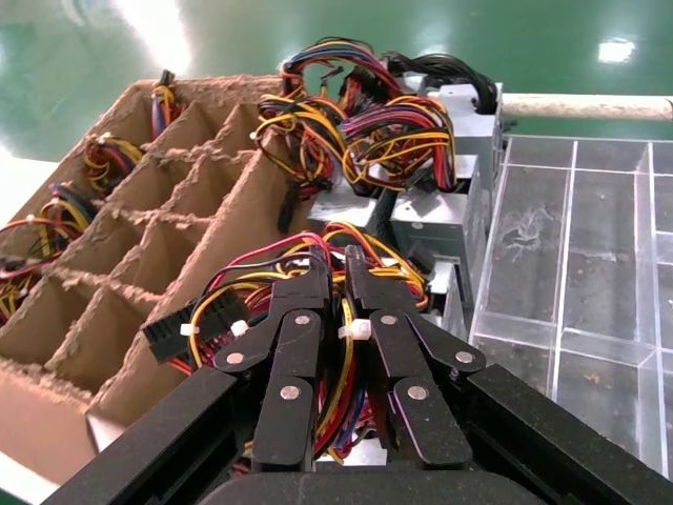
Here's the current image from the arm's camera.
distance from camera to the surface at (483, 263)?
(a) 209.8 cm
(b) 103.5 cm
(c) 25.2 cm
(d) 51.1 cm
(d) 51.1 cm
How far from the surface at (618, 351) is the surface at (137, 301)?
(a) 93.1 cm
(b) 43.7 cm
(b) 43.7 cm
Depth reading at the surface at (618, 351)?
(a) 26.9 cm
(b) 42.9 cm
(b) 42.9 cm
